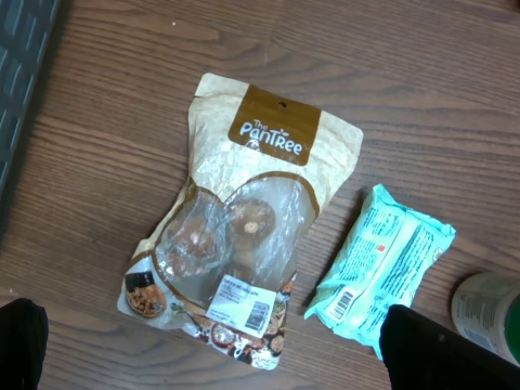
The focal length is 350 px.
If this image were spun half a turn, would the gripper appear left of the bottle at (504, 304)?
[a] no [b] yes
a
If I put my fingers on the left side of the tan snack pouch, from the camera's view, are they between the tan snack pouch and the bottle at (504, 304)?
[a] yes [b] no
b
